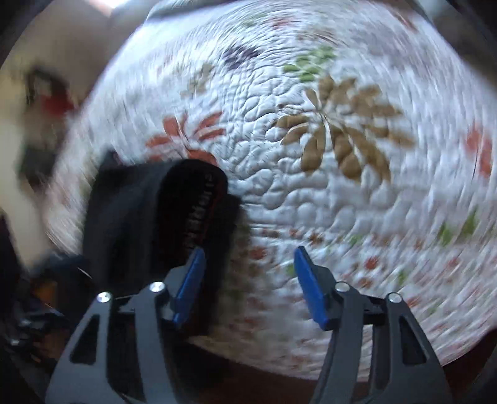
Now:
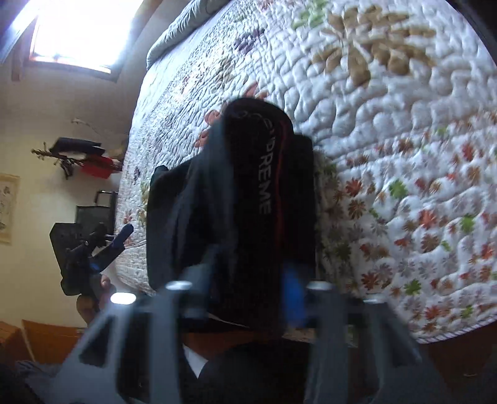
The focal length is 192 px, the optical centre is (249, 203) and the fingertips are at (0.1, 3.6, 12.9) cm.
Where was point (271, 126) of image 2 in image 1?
[210, 179]
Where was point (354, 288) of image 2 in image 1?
[238, 323]
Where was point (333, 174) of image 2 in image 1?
[246, 234]
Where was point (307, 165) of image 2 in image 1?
[229, 216]
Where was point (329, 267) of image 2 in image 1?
[222, 301]
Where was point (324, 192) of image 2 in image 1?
[234, 245]
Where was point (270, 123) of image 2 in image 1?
[210, 176]
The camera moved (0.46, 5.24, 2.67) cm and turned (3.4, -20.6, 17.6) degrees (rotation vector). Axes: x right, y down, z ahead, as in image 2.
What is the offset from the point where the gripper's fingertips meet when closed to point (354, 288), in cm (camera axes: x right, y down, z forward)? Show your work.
In image 1: (238, 323)
Lens distortion: too large to triangulate
Depth by eye ≈ 11.3 cm
Right of the camera ≈ 7.6 cm
Down from the camera ≈ 6.1 cm
From the fingertips = (right, down, depth) − fingertips = (7.6, 6.1, 11.3) − (0.1, 3.6, 12.9) = (7.5, 2.5, -1.6) cm
Is that point where the fingertips would close? no
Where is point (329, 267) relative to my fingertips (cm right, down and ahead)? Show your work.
In image 1: (222, 301)
Lens distortion: too large to triangulate
Depth by eye ≈ 12.7 cm
Right of the camera ≈ 5.9 cm
Down from the camera ≈ 4.7 cm
From the fingertips = (right, down, depth) − fingertips = (5.9, 4.7, 12.7) − (0.1, 3.6, 12.9) = (5.8, 1.1, -0.2) cm
Is that point where the fingertips would close? no
